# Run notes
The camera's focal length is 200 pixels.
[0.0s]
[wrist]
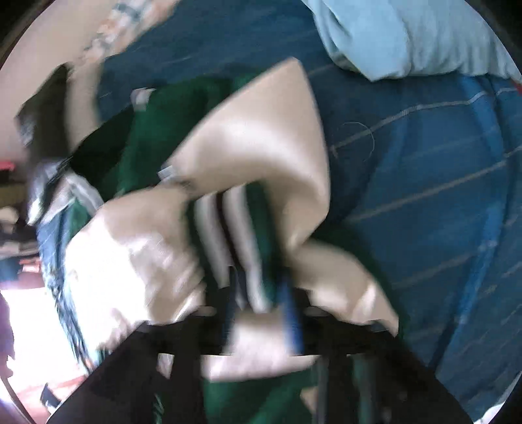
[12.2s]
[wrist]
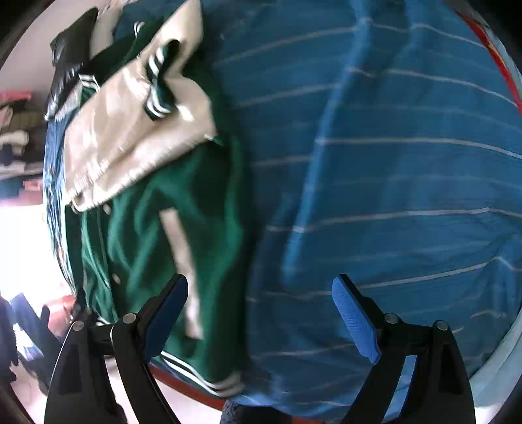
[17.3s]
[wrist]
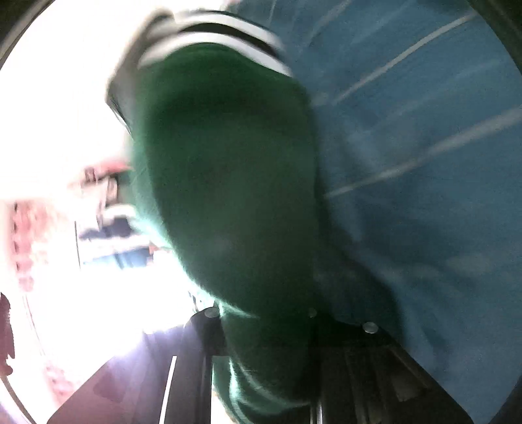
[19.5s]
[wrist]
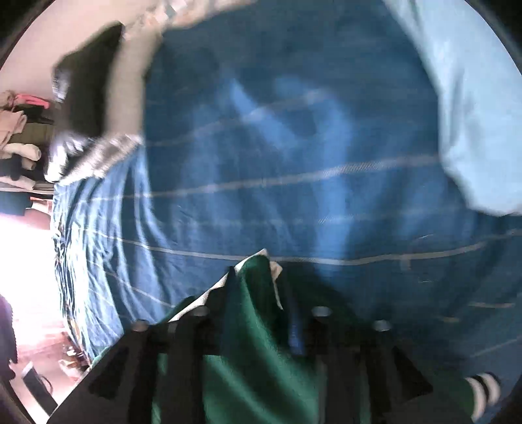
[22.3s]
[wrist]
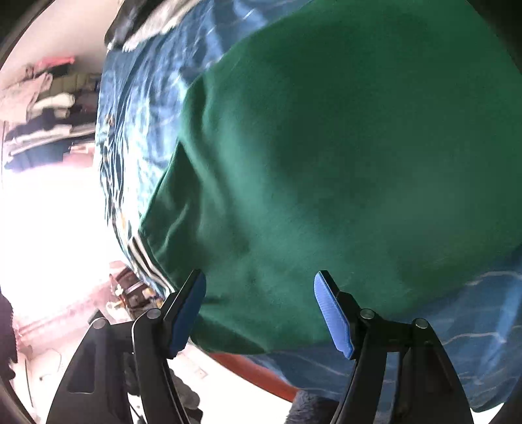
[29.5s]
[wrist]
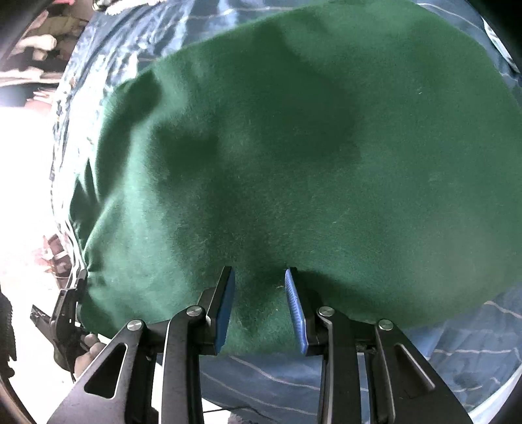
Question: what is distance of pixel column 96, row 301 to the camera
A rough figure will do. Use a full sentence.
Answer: The distance from the camera to pixel column 96, row 301 is 14 cm.

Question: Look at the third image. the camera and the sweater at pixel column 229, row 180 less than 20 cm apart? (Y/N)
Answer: Y.

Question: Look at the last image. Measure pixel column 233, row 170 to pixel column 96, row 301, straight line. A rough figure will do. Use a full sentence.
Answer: Going straight from pixel column 233, row 170 to pixel column 96, row 301 covers 19 cm.

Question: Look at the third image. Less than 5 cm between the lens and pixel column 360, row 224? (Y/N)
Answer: N.

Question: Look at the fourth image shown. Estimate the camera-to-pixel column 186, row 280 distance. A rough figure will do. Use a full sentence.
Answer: From where the picture was taken, pixel column 186, row 280 is about 21 cm away.

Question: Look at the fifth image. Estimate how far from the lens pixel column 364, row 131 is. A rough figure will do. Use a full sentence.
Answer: The depth of pixel column 364, row 131 is 15 cm.

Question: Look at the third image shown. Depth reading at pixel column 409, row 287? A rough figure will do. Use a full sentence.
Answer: The distance between the lens and pixel column 409, row 287 is 8 cm.

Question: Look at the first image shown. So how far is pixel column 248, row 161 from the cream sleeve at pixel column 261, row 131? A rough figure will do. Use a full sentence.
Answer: Measured point to point, pixel column 248, row 161 and the cream sleeve at pixel column 261, row 131 are 2 cm apart.

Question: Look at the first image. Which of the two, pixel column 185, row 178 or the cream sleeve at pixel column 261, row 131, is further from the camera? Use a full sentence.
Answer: Seen from the camera, of pixel column 185, row 178 and the cream sleeve at pixel column 261, row 131 the further one is pixel column 185, row 178.

